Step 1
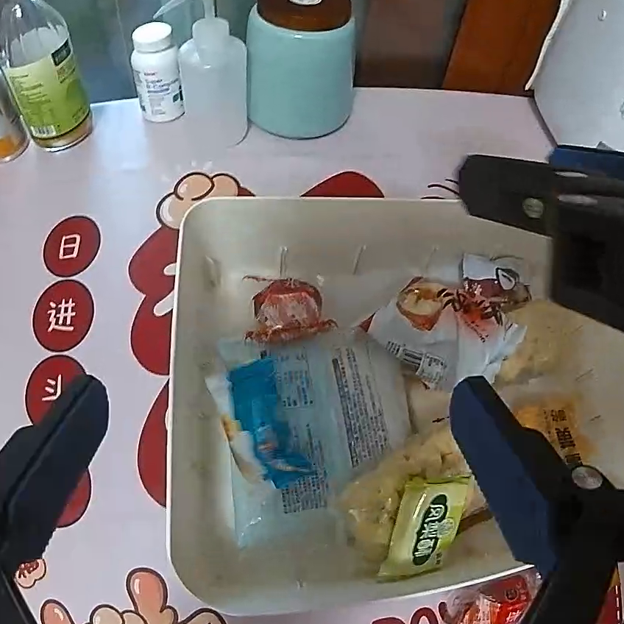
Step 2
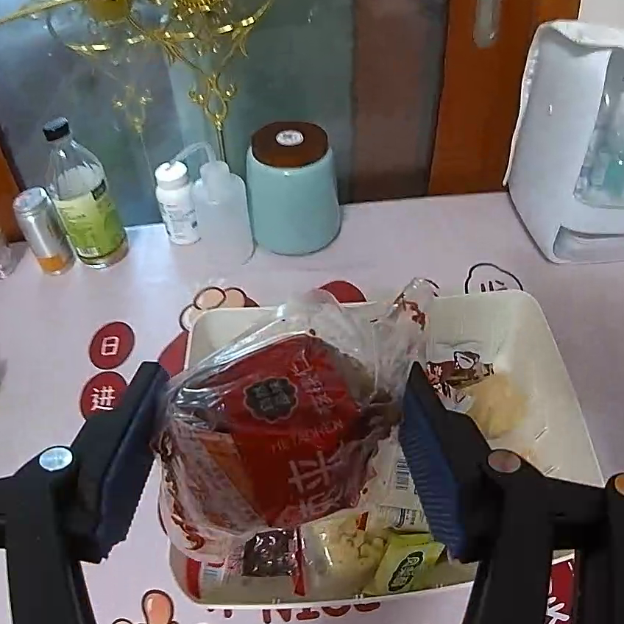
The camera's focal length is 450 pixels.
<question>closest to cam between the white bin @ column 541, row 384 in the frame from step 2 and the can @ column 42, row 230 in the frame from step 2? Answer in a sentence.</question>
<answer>The white bin is the nearer one.</answer>
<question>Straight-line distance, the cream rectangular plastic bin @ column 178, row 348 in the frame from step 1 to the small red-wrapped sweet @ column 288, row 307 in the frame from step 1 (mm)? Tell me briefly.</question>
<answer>About 82 millimeters.</answer>
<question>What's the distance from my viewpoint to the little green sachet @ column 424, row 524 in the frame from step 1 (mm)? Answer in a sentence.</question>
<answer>The camera is 202 millimeters from the little green sachet @ column 424, row 524 in the frame from step 1.</answer>
